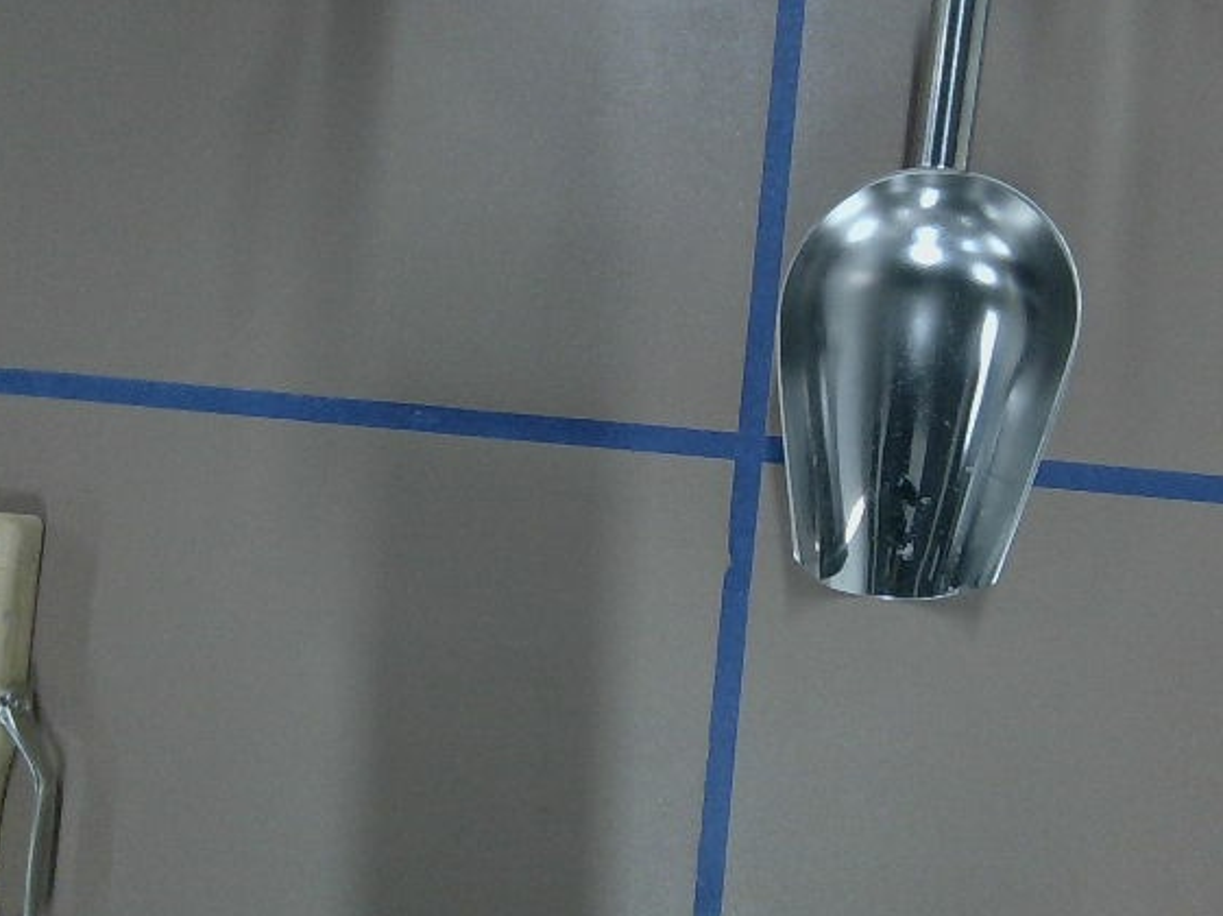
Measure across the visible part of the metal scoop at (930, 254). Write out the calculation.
Real size: about 8.5 cm
Edge pixels: (798, 254), (1069, 254)
Size in pixels = 1069 - 798 = 271 px
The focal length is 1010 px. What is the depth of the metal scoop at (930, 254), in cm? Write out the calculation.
Distance = focal length * real size / size in pixels = 1010 * 8.5 / 271 = 31.7 cm
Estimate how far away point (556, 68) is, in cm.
37.4
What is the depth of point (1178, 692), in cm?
35.7
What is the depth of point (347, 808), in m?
0.368
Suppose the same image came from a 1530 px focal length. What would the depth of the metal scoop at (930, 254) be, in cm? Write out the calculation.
Distance = focal length * real size / size in pixels = 1530 * 8.5 / 271 = 48.0 cm
